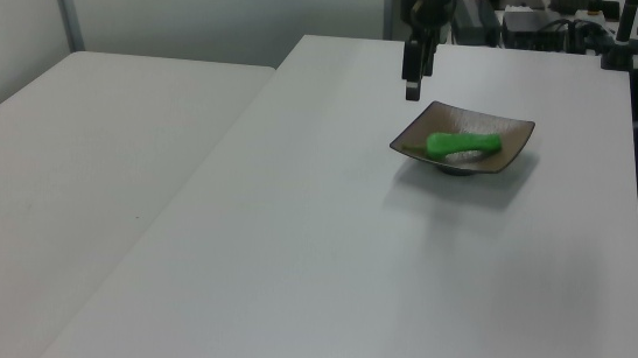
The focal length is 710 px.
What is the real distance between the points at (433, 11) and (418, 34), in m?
0.041
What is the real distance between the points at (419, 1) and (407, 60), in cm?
8.5
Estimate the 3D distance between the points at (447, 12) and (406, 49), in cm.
8.2
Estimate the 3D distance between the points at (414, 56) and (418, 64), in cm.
1.3
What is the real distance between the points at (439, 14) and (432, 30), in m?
0.055
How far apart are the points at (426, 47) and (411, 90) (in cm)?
6.8
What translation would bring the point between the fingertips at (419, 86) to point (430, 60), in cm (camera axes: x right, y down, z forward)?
2.2, -4.6, 1.1
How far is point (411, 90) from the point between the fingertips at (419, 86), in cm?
6.0
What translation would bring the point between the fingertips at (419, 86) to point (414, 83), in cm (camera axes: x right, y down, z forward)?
-2.1, 0.7, -6.2
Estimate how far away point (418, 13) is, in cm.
105.3
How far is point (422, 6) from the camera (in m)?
1.045
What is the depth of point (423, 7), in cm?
104.5
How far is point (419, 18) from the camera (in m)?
1.056
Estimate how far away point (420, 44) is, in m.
1.051
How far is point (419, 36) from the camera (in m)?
1.073
